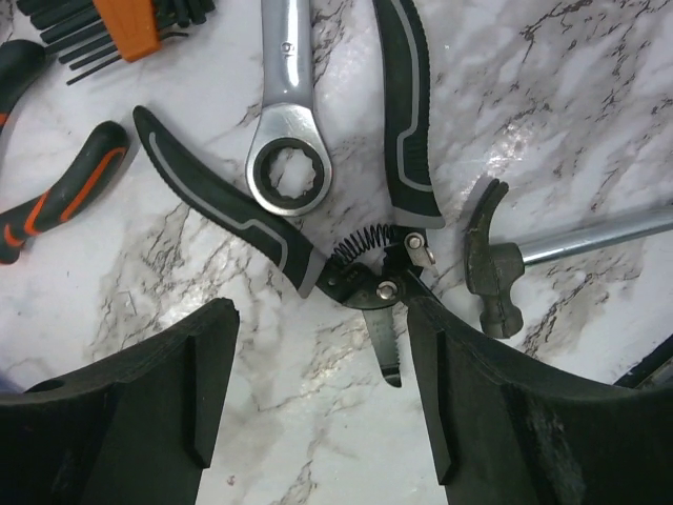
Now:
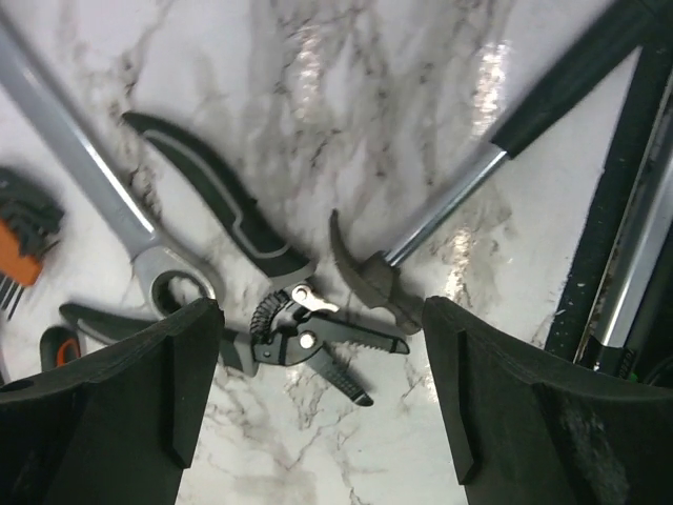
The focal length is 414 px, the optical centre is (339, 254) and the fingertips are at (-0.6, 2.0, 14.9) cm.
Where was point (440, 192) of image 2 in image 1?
[595, 221]
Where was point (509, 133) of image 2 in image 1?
out of view
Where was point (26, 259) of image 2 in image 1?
[150, 30]
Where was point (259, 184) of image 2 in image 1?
[441, 111]
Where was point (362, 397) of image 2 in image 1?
[395, 376]
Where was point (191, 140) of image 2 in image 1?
[417, 23]
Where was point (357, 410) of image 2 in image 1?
[373, 385]
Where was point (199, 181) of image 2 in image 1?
[400, 68]
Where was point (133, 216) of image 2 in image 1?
[295, 59]
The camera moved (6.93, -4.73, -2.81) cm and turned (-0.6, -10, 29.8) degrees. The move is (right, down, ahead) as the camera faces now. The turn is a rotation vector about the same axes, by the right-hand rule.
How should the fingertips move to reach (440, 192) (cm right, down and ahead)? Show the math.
Match in image 1: (595, 221)
Lens distortion: small
Corrected for the turn = (595, 221) rotated by (0.6, 10, -29.8) degrees = (644, 53)
Disparity in x = 644 − 440 = 204 px
Pixels from centre = 644 − 339 = 305 px
Depth = (focal length × move right − pixels from centre × move ahead) ÷ disparity = (414 × 6.93 − 305 × (-2.81)) ÷ 204 = (2869.02 − (-857.05)) ÷ 204 = 3726.07 ÷ 204 = 18.3 cm
Right of the camera = (x − centre x) × depth ÷ focal length = (440 − 339) × 18.3 ÷ 414 = 4.5 cm
Down from the camera = (y − centre y) × depth ÷ focal length = (192 − 254) × 18.3 ÷ 414 = -2.7 cm
Offset = (right, down, depth) − fingertips = (4.5, -2.7, 18.3) − (-0.6, 2.0, 14.9) = (5.1, -4.7, 3.4) cm
Is that point where the fingertips would close? no
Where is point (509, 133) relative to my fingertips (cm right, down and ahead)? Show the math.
Match in image 1: out of view, so can't triangulate
Depth by eye ≈ 16.1 cm
Right of the camera = (x − centre x) × depth ÷ focal length = (509 − 339) × 16.1 ÷ 414 = 6.6 cm
Down from the camera = (y − centre y) × depth ÷ focal length = (133 − 254) × 16.1 ÷ 414 = -4.7 cm
Offset = (right, down, depth) − fingertips = (6.6, -4.7, 16.1) − (-0.6, 2.0, 14.9) = (7.2, -6.7, 1.2) cm
Is that point where the fingertips would close? no
